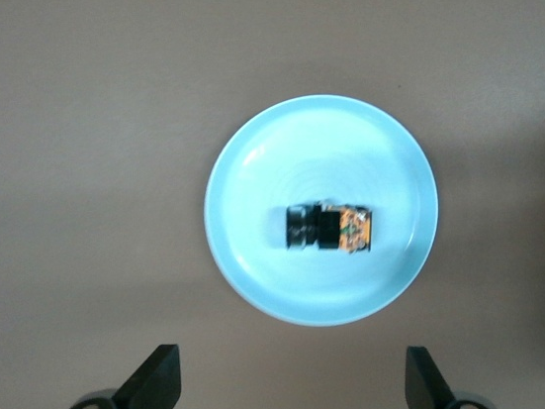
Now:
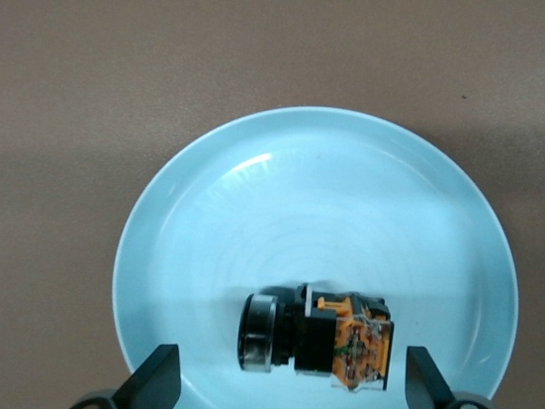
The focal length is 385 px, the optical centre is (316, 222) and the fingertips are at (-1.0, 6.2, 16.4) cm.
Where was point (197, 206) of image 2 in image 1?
[249, 160]
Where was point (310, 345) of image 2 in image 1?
[326, 227]
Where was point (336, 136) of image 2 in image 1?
[329, 111]
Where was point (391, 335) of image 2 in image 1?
[370, 219]
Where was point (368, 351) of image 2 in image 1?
[358, 229]
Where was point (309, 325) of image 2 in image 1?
[325, 216]
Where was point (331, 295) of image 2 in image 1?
[334, 205]
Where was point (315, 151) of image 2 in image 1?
[317, 121]
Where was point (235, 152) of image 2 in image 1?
[270, 126]
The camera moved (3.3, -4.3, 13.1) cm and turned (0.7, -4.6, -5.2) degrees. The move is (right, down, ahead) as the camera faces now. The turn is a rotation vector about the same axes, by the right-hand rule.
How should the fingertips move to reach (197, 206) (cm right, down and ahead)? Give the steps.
Match in image 1: (249, 160)
Lens distortion: small
Without the rotation = (249, 160) rotated by (-0.7, 4.6, 5.2) degrees = (286, 161)
Disparity in x = 286 - 197 = 89 px
Pixels from centre = 286 - 316 = -30 px
Depth = (focal length * move right - pixels from centre * move ahead) / disparity = (385 * 3.3 - (-30) * 13.1) / 89 = (1270.5 - (-393)) / 89 = 1663.5 / 89 = 18.7 cm
Right of the camera = (x - centre x) * depth / focal length = (197 - 316) * 18.7 / 385 = -5.8 cm
Down from the camera = (y - centre y) * depth / focal length = (206 - 222) * 18.7 / 385 = -0.8 cm
Offset = (right, down, depth) - fingertips = (-5.8, -0.8, 18.7) - (-1.0, 6.2, 16.4) = (-4.8, -7.0, 2.3) cm
Would closing now pinch that exact spot? no
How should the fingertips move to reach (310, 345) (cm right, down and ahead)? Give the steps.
Match in image 1: (326, 227)
Lens distortion: small
Without the rotation = (326, 227) rotated by (-0.7, 4.6, 5.2) degrees = (356, 234)
Disparity in y = 234 - 345 = -111 px
Pixels from centre = 234 - 222 = 12 px
Depth = (focal length * move down - pixels from centre * move ahead) / disparity = (385 * (-4.3) - 12 * 13.1) / (-111) = (-1655.5 - 157.2) / (-111) = -1812.7 / (-111) = 16.3 cm
Right of the camera = (x - centre x) * depth / focal length = (310 - 316) * 16.3 / 385 = -0.3 cm
Down from the camera = (y - centre y) * depth / focal length = (345 - 222) * 16.3 / 385 = 5.2 cm
Offset = (right, down, depth) - fingertips = (-0.3, 5.2, 16.3) - (-1.0, 6.2, 16.4) = (0.7, -1.0, -0.1) cm
Would closing now pinch that exact spot? yes
